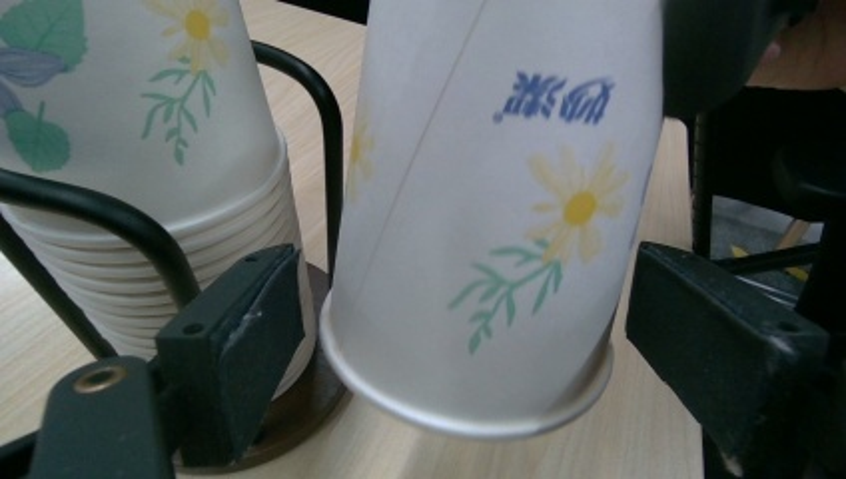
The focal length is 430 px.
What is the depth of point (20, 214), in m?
0.099
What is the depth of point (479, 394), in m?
0.079
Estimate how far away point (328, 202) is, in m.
0.160
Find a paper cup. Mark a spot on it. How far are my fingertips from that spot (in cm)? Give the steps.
Where the fingertips would meet: at (460, 268), depth ≈ 11.4 cm
Paper cup: at (509, 116), depth ≈ 6.2 cm
Ahead = object depth - fingertip depth = 6.2 - 11.4 = -5.2 cm
Right of the fingertips ≈ 0.3 cm
Down from the fingertips ≈ -2.5 cm
Total distance = √(ahead² + right² + down²) = √((-5.2)² + 0.3² + (-2.5)²) = 5.8 cm
